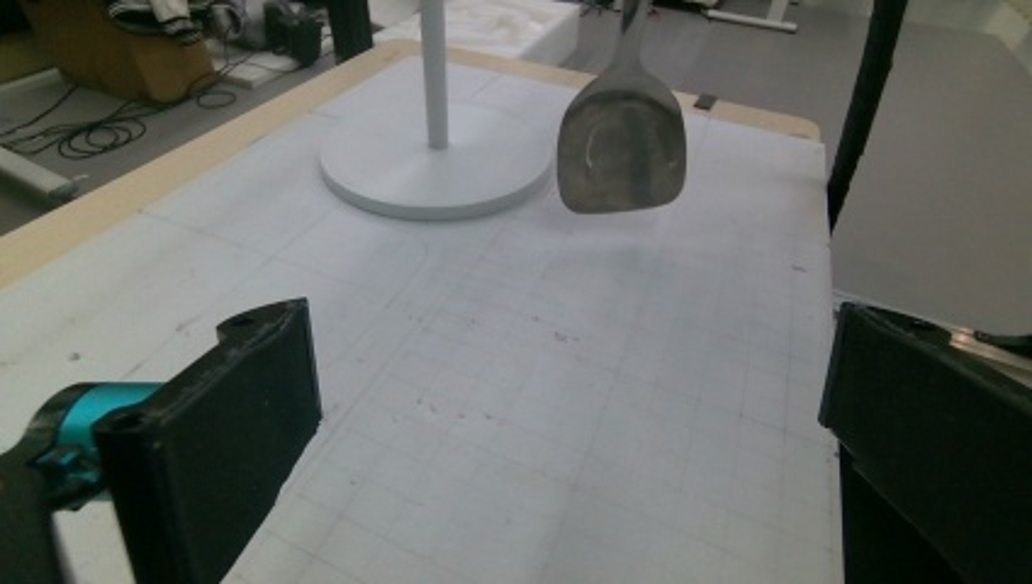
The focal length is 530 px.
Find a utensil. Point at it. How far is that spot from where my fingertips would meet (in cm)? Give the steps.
Where the fingertips would meet: at (561, 326), depth ≈ 11.4 cm
Utensil: at (621, 130), depth ≈ 35.0 cm
Ahead = object depth - fingertip depth = 35.0 - 11.4 = 23.6 cm
Right of the fingertips ≈ 6.0 cm
Down from the fingertips ≈ -11.5 cm
Distance = sqrt(ahead^2 + right^2 + down^2) = sqrt(23.6^2 + 6.0^2 + (-11.5)^2) = 26.9 cm
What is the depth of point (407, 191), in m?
0.423
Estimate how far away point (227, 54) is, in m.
2.142
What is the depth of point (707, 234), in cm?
42.1
